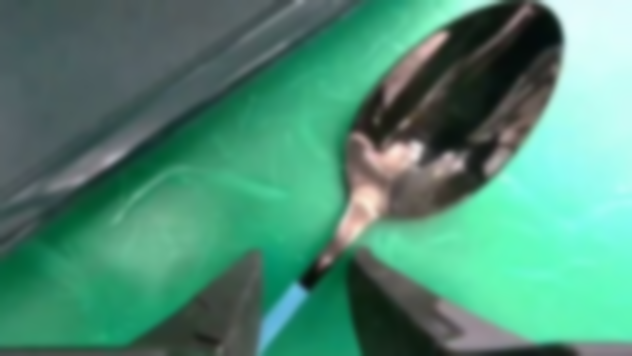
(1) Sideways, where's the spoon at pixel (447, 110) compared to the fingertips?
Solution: Right by 37 millimetres
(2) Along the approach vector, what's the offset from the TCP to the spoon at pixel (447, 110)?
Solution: 12 millimetres
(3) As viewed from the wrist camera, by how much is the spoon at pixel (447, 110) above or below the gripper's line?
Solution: Up by 44 millimetres
